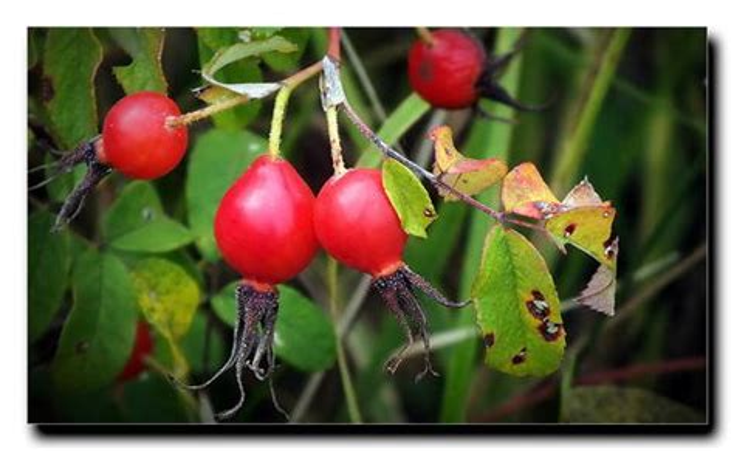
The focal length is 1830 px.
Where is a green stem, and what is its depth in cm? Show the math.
Location: (339, 344)
Edges: (329, 259), (353, 422)
Size in the image = sqrt((353 - 329)^2 + (422 - 259)^2) = 165 px
Physical size ≈ 3.1 cm
Distance = focal length * physical size / size in the image = 1830 * 3.1 / 165 = 34.4 cm
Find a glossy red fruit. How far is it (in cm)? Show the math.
Location: (267, 222)
Edges: (264, 282), (270, 157)
Size in the image = sqrt((270 - 264)^2 + (282 - 157)^2) = 125 px
Physical size ≈ 1.9 cm
Distance = focal length * physical size / size in the image = 1830 * 1.9 / 125 = 27.8 cm
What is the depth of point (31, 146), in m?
0.33
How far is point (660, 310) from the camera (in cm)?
38.5
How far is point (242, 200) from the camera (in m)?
0.27
